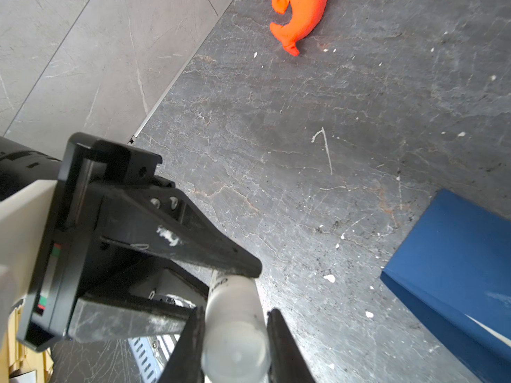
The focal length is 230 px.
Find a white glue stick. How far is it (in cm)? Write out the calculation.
Location: (236, 345)
Opposite edges: (205, 329), (267, 335)
Apparent size = sqrt((267 - 205)**2 + (335 - 329)**2) = 62 px
True size ~ 2.0 cm
Distance from the camera = focal length * true size / apparent size = 230 * 2.0 / 62 = 7.4 cm
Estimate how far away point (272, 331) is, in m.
0.076
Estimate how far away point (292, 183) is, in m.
0.347
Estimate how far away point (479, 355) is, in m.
0.212
